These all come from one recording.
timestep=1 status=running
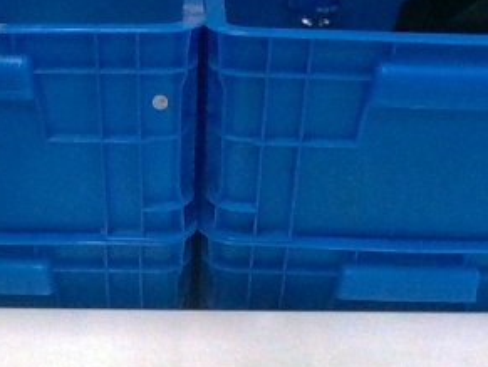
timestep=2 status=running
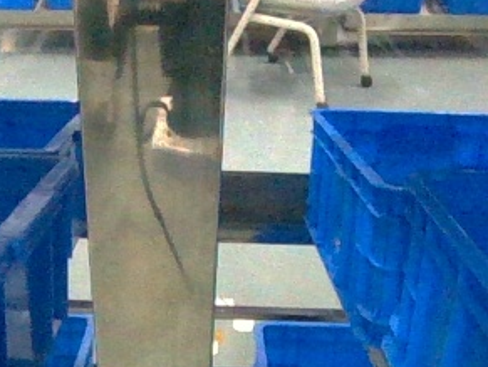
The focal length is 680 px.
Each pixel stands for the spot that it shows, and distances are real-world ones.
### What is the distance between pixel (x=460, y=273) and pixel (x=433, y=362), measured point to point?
92 millimetres

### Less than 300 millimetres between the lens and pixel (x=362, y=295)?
no

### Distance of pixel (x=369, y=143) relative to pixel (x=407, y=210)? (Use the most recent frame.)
454 millimetres

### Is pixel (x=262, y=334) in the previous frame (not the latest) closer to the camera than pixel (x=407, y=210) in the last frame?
yes

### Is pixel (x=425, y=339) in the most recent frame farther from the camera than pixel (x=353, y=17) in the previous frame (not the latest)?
no

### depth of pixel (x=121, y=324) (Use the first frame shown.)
485 millimetres

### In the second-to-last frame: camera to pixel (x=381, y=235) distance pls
509 millimetres

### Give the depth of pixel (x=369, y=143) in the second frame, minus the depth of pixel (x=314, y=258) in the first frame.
510 millimetres

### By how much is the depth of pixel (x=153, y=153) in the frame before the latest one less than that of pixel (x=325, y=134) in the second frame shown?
401 millimetres

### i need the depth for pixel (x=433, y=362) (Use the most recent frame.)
500 millimetres

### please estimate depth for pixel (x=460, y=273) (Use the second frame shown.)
444 millimetres

